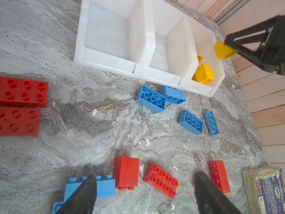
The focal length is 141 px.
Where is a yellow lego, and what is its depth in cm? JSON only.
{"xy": [222, 50], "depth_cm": 30.2}
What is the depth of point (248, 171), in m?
0.421
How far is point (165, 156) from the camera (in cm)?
30.0
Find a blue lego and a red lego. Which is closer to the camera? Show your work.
Blue lego: at (104, 184), depth ≈ 19.6 cm
Red lego: at (126, 171), depth ≈ 21.8 cm
Compare the depths: 19.6 < 21.8
Closer: blue lego
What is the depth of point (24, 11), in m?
0.241
